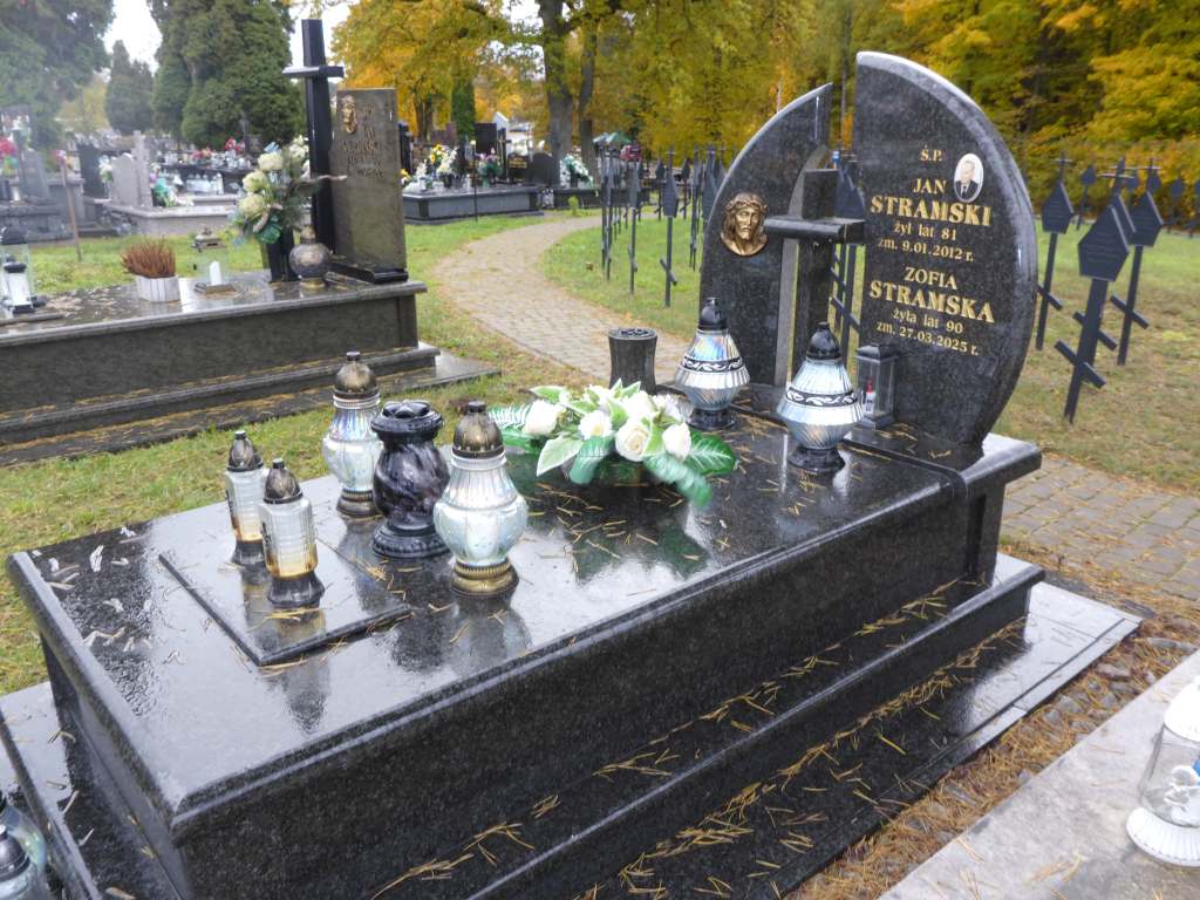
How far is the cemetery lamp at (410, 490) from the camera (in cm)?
184.1
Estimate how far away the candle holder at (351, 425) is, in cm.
196.1
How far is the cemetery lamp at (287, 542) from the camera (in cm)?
159.8
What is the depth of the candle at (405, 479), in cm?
184.1
